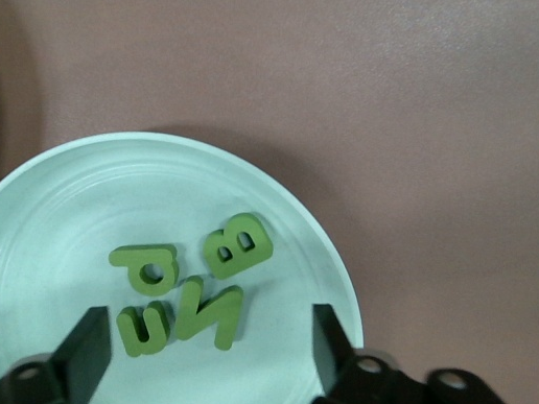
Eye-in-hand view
What is the full left/right, up/down, forward/back move of the jaws toward the green letter @ (195, 317)? A rough figure will do. Reply in plain English.
Answer:
To touch the green letter @ (195, 317), the robot must shift its gripper 0.01 m left, 0.02 m down and 0.03 m forward.
What's the planar correction from the current tool axis to the mint green plate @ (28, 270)? A rough figure will do. Reply in plain English.
Answer:
The alignment correction needed for the mint green plate in the tool frame is 0.10 m left and 0.00 m up.
Along the approach direction, how far is the mint green plate past the fingertips? A rough figure will do. Reply in plain English.
Answer:
For the fingertips to be even with the mint green plate, the arm must advance 0.05 m.
